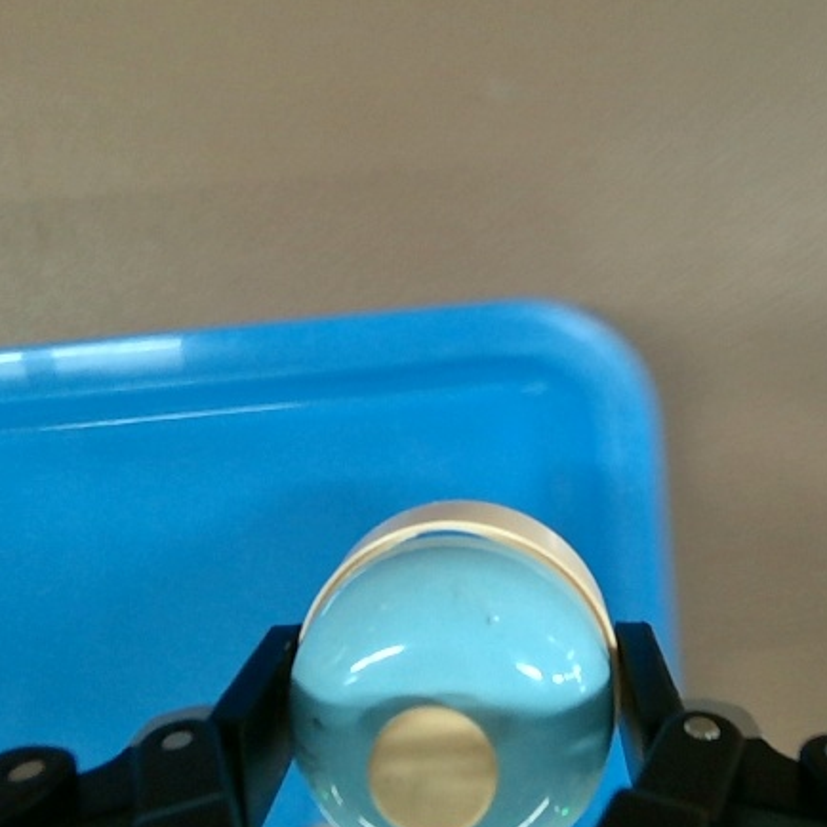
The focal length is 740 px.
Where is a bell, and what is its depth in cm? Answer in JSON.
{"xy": [456, 677], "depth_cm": 11.5}
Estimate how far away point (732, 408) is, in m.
0.228
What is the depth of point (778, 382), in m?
0.227
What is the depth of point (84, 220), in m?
0.215
